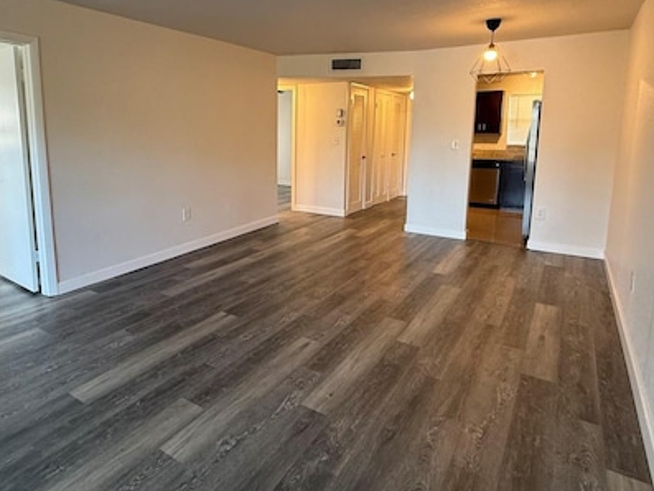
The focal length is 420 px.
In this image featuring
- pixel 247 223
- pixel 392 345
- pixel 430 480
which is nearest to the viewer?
pixel 430 480

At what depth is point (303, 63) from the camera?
5702 millimetres

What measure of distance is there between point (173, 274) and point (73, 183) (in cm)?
125

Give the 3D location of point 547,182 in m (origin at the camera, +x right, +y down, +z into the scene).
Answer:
(2.43, -0.75, 5.00)

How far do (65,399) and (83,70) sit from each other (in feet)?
8.56

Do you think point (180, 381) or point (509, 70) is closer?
point (180, 381)

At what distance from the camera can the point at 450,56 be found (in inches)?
201

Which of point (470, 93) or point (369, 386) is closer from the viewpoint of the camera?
point (369, 386)

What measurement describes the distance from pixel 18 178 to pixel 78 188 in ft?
1.48

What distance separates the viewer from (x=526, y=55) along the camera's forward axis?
186 inches

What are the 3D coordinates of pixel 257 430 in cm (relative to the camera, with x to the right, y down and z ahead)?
(-35, 86, 213)

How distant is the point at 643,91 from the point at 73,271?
4.64m

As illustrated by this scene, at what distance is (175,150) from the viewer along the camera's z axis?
14.2 feet

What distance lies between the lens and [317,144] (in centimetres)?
677

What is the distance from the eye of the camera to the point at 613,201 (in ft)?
14.8

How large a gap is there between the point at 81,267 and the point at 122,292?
47 cm

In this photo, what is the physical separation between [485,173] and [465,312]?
4.72m

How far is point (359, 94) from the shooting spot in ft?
21.8

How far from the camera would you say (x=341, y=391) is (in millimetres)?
2467

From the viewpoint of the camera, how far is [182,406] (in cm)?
226

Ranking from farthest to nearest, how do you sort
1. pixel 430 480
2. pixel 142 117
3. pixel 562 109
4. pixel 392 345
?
pixel 562 109 > pixel 142 117 > pixel 392 345 > pixel 430 480

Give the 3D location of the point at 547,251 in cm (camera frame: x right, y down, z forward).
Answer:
(245, 1, 515)

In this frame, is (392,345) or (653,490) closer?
(653,490)
